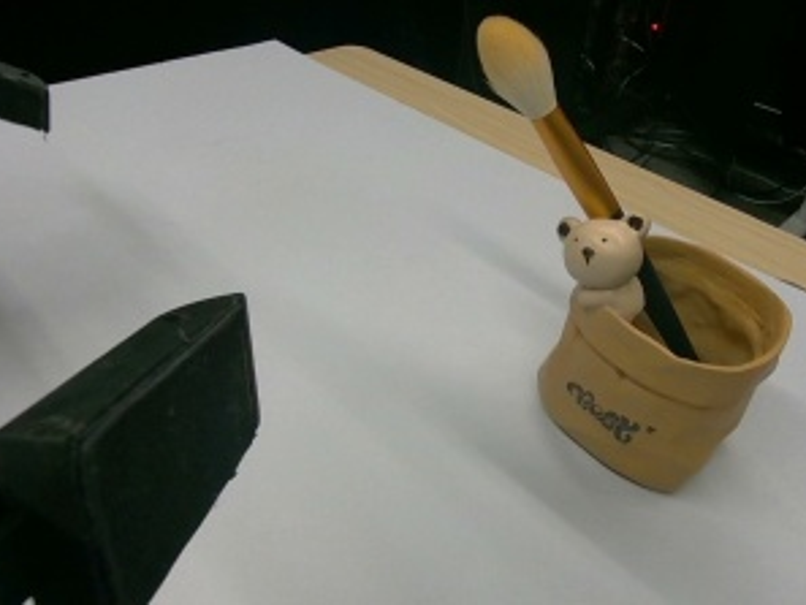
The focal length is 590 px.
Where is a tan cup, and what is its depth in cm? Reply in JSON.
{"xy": [647, 405], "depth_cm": 21.1}
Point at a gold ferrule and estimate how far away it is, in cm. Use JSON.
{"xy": [573, 164], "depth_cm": 21.4}
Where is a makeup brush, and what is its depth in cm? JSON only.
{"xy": [514, 55], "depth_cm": 19.4}
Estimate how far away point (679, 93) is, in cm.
195.2
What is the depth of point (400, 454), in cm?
24.6
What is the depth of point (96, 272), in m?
0.320
